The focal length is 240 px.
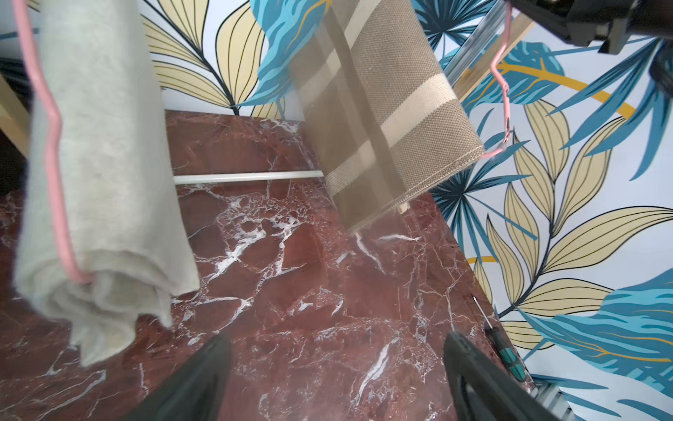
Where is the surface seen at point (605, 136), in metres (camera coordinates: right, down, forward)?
(0.501, -0.127, 0.436)

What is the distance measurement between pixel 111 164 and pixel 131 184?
1.5cm

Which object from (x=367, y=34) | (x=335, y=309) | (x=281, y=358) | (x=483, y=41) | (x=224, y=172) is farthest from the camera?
(x=483, y=41)

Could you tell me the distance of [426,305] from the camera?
0.496 m

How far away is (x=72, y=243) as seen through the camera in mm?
138

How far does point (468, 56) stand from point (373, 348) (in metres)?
0.693

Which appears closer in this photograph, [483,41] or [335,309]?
[335,309]

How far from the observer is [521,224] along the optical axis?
22.23 inches

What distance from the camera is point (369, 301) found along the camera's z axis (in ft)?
1.457

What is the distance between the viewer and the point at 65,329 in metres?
0.265

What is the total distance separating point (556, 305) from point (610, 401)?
178mm

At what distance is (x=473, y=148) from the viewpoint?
0.232 metres

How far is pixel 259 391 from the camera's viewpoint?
0.312m

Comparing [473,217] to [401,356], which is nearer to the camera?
[401,356]

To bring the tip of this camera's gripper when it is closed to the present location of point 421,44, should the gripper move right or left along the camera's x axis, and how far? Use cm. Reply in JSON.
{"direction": "right", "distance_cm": 9.6}

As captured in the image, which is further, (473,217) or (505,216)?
(473,217)

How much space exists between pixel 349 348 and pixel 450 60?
70.1 centimetres

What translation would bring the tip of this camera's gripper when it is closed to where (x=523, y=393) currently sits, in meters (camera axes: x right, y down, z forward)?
(0.051, -0.004, -0.031)

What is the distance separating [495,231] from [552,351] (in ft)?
0.905

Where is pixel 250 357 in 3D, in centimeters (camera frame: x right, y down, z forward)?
(-11.8, 19.1, 32.5)

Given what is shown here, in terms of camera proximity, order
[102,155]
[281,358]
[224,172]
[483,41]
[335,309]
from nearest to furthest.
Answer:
[102,155] → [281,358] → [335,309] → [224,172] → [483,41]

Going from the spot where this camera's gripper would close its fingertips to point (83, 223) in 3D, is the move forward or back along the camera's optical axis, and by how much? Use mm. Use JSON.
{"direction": "forward", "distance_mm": 46}

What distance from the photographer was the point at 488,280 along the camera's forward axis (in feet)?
2.120

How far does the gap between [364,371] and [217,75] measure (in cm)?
55.8

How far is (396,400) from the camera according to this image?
1.255 ft

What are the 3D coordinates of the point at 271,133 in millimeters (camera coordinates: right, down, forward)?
(-146, -163, 537)

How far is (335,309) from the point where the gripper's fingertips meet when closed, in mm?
333
